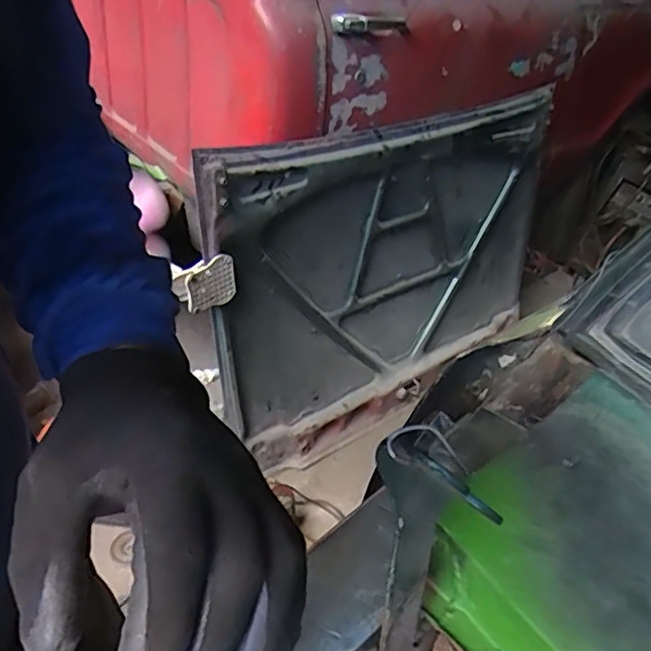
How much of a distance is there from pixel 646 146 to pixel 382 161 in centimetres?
117.7

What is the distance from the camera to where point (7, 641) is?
12.40 inches

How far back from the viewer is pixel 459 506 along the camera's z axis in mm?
314

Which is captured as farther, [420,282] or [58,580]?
[420,282]

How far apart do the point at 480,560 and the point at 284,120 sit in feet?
3.75

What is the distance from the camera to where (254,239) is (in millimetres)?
1352

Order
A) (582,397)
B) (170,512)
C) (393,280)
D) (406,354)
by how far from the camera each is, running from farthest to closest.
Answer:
(406,354) → (393,280) → (582,397) → (170,512)

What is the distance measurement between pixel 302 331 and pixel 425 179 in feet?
1.66

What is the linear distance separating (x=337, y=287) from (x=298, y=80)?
1.723ft

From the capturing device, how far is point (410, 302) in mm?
1807

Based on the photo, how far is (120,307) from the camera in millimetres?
315

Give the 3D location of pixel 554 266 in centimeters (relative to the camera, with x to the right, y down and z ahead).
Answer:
(98.0, -25.2, 259.1)

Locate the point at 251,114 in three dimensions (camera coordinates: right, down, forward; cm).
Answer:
(-15.8, -44.9, 128.9)

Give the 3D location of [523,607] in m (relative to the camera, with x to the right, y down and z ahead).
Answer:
(0.088, 0.125, 0.268)

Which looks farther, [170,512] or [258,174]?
[258,174]

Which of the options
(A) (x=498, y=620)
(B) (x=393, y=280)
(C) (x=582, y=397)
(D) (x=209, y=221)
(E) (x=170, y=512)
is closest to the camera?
(E) (x=170, y=512)

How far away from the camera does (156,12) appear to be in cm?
152.9

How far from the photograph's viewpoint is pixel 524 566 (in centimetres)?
28.7

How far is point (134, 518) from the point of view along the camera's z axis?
21.4cm

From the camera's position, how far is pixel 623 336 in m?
0.41

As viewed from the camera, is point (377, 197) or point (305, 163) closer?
point (305, 163)

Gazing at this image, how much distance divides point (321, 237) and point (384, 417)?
674 mm

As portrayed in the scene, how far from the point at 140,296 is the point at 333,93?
1105 mm
